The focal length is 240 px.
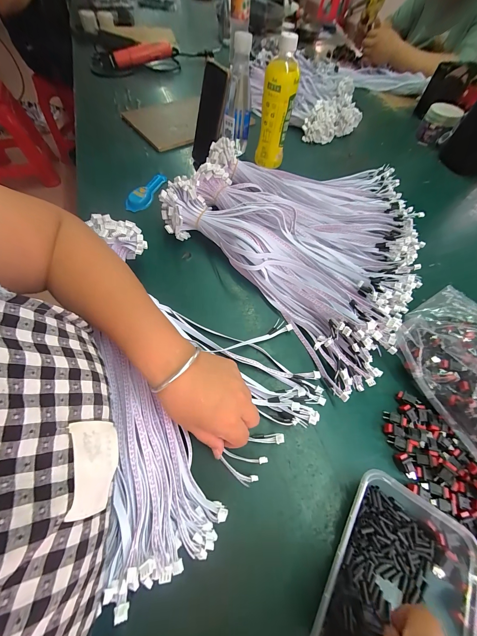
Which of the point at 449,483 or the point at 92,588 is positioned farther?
the point at 449,483

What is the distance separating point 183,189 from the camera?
1.307ft

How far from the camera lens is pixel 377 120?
739 mm

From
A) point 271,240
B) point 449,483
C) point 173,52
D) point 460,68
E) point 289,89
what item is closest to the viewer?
point 449,483

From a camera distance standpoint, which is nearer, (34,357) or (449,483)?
(34,357)

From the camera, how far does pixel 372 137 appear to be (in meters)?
0.683

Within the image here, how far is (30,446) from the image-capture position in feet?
0.491

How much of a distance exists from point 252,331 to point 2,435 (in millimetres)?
270

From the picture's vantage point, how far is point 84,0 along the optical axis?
103.6cm

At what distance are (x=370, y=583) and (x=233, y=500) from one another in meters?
0.146

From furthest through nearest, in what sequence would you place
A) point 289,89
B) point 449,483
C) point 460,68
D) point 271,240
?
point 460,68
point 289,89
point 271,240
point 449,483

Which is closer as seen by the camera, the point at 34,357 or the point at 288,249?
the point at 34,357

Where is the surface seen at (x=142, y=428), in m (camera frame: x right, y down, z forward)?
(-0.100, 0.114, 0.248)

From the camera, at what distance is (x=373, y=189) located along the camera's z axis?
1.693ft

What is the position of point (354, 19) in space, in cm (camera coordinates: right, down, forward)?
(38.9, -100.5, 80.7)

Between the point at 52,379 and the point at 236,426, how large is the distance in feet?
0.498

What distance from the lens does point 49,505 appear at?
0.138 metres

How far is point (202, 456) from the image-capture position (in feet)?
0.879

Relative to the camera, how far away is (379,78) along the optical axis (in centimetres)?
86.8

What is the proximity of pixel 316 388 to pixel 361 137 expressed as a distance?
0.746 metres

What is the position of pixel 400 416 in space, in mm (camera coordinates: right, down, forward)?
(200, 121, 297)

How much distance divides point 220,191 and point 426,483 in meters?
0.517
